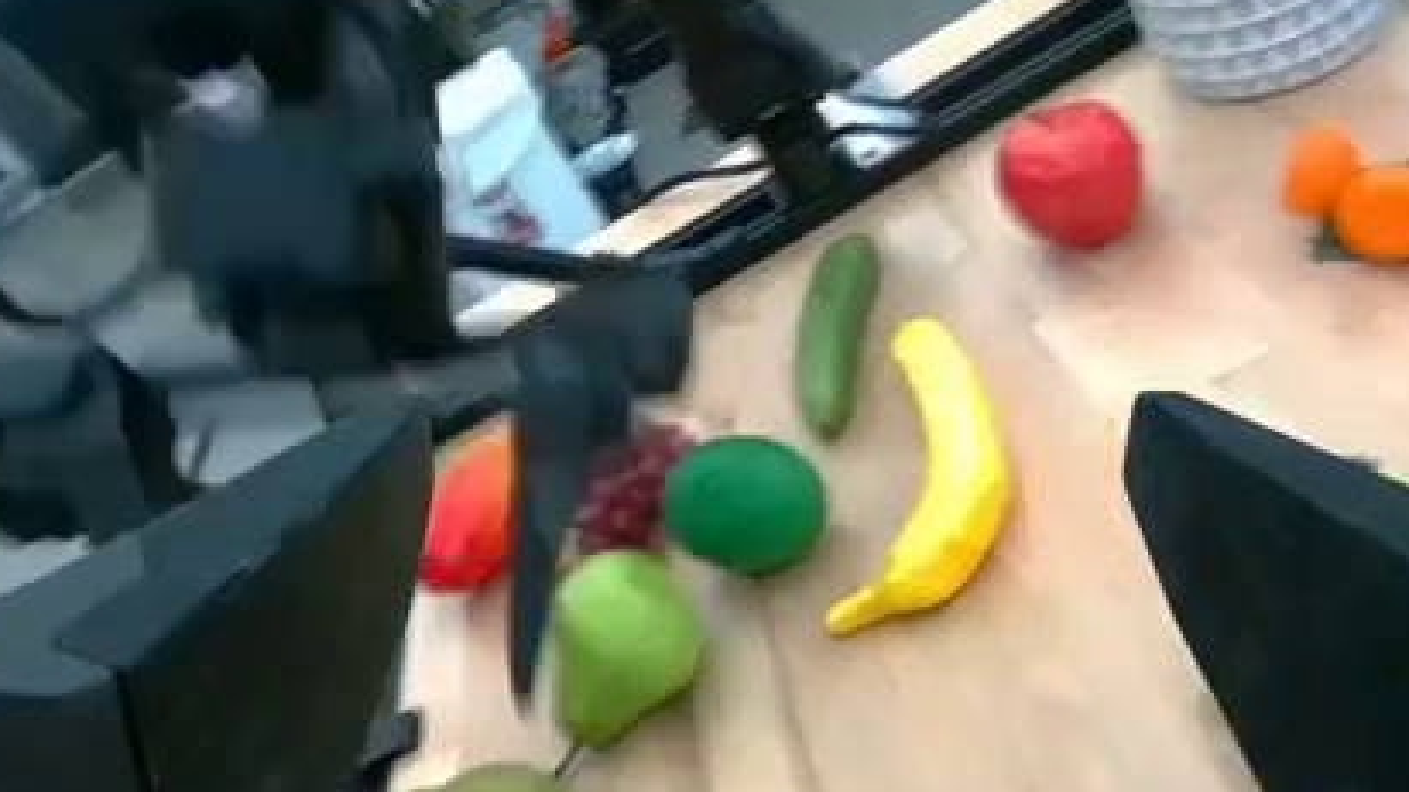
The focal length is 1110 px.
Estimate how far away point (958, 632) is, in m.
0.481
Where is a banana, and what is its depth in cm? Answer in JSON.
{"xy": [958, 516], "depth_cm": 49.2}
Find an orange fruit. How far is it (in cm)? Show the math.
Pixel: (1325, 152)
Edge pixels: (1321, 125), (1321, 214)
Apparent size = 214 − 125 = 89 px
Actual size ≈ 4.2 cm
Depth = focal length × actual size / apparent size = 1110 × 4.2 / 89 = 52.4 cm
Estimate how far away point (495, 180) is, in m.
2.488
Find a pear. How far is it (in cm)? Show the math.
Pixel: (622, 615)
Edge pixels: (627, 550), (627, 732)
Apparent size = 732 − 550 = 182 px
Actual size ≈ 8.2 cm
Depth = focal length × actual size / apparent size = 1110 × 8.2 / 182 = 50.0 cm
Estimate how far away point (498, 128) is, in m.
2.454
